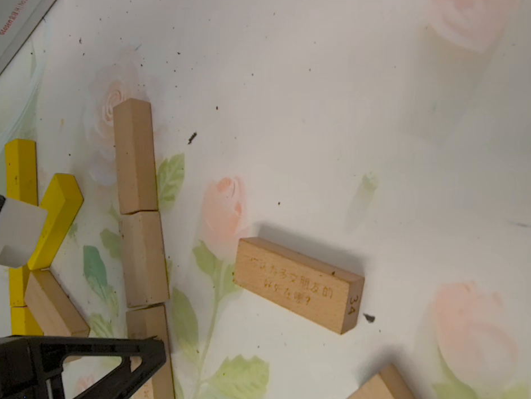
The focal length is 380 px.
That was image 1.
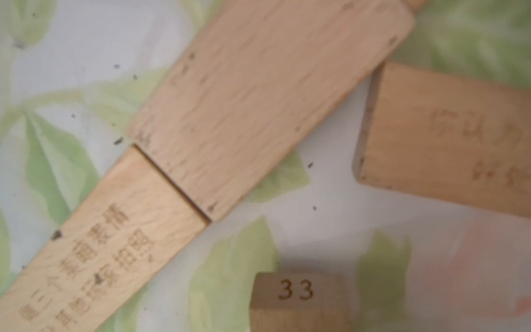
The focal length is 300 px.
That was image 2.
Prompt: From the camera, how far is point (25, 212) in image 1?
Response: 25.1 centimeters

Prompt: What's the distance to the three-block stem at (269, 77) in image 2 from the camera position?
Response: 6.8 centimeters

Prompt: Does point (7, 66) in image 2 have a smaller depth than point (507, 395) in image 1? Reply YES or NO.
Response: YES

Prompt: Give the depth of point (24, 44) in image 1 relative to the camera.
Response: 46.2 centimeters

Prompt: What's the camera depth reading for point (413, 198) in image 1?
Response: 16.6 centimeters

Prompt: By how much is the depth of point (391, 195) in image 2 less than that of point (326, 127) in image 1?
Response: 12.0 centimeters

